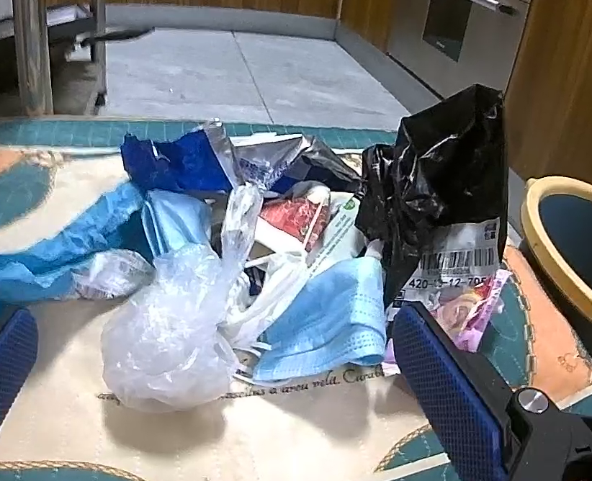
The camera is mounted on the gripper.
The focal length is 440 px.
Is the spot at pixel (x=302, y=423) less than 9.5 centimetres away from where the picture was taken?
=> Nope.
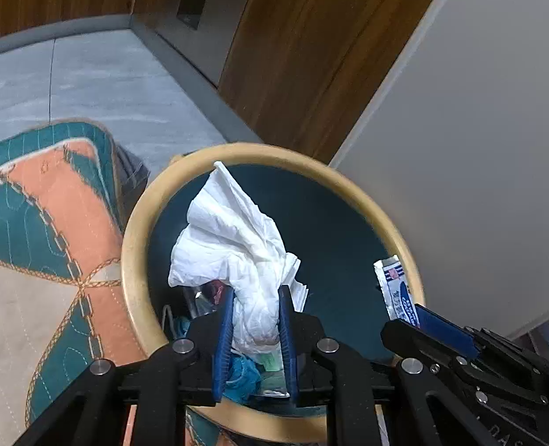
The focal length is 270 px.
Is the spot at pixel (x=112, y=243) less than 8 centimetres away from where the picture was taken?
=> Nope.
